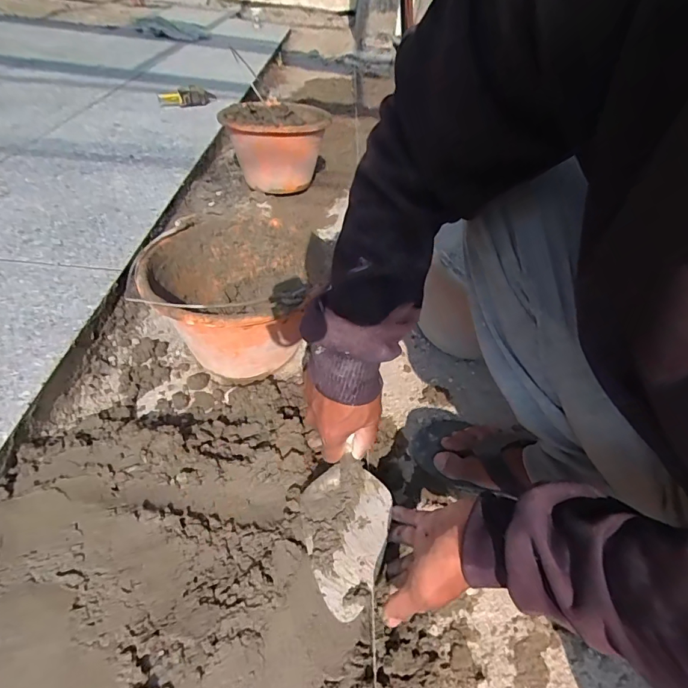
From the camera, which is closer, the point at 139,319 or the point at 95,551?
the point at 95,551

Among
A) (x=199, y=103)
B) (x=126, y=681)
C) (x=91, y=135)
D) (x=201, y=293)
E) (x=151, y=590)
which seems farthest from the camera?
(x=199, y=103)

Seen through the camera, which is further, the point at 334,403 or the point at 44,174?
the point at 44,174

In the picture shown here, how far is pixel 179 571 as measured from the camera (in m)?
0.40

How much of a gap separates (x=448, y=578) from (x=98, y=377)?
0.53 meters

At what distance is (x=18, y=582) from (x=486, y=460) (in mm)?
491

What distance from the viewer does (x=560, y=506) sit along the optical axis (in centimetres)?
30.0

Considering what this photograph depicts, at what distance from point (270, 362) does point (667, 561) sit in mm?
478

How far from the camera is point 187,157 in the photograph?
1091mm

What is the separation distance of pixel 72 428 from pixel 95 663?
28.6 cm

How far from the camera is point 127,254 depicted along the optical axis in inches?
29.52

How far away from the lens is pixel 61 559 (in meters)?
0.39

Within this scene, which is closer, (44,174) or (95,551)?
(95,551)

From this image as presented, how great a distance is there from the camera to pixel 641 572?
243 millimetres

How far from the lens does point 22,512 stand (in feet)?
1.38

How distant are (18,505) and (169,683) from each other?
232 mm

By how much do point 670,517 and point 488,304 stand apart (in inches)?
9.25

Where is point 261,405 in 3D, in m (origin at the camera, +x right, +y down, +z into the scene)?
(-0.106, 0.079, 0.553)

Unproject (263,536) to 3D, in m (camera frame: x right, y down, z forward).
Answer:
(-0.078, 0.188, 0.418)

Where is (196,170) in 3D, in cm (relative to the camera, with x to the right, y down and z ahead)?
(-36.3, -42.6, 105.6)

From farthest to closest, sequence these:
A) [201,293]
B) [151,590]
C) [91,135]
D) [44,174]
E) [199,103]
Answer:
1. [199,103]
2. [91,135]
3. [44,174]
4. [201,293]
5. [151,590]

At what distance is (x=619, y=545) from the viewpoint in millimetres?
261

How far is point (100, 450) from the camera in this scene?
48.4cm
